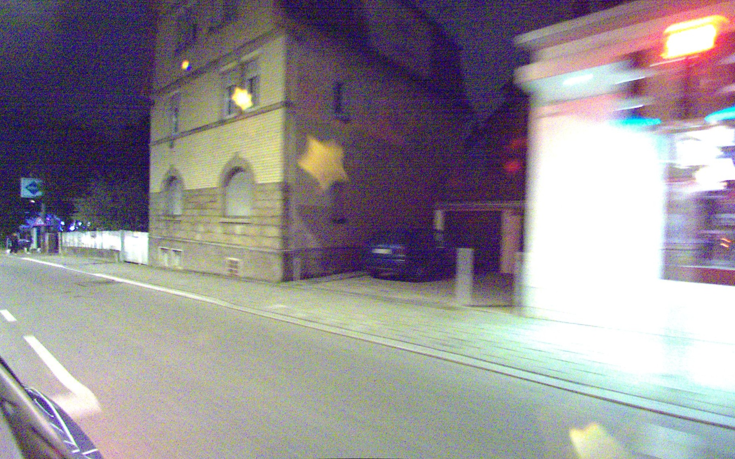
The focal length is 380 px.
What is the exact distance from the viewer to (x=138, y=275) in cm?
1173

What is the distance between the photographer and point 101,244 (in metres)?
20.5

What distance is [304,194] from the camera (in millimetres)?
10606

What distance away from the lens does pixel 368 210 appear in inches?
498

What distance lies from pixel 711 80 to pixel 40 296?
11.7m

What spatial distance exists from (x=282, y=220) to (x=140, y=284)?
4.22m

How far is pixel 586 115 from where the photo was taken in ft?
17.7

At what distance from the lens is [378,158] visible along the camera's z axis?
12935 mm

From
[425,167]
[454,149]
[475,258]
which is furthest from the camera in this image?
[454,149]

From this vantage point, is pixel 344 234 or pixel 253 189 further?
pixel 344 234

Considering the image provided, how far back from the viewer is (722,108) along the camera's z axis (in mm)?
3359

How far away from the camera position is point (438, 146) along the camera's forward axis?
1581 cm

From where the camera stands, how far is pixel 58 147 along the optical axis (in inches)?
1291

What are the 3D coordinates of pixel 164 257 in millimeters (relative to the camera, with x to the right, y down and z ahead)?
(-7950, 1156, 15385)

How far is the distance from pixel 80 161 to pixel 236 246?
110ft

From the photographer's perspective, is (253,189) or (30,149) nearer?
(253,189)

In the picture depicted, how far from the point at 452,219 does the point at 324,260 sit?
5.34m

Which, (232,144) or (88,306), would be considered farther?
(232,144)

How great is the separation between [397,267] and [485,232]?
15.0 ft

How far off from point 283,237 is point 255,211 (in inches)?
52.4

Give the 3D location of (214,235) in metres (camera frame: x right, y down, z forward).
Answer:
(-4.75, 0.23, 12.36)

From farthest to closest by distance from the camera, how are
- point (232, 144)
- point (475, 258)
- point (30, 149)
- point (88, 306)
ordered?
point (30, 149) > point (475, 258) > point (232, 144) > point (88, 306)

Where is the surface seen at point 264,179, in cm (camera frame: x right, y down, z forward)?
(-269, -131, 1053)
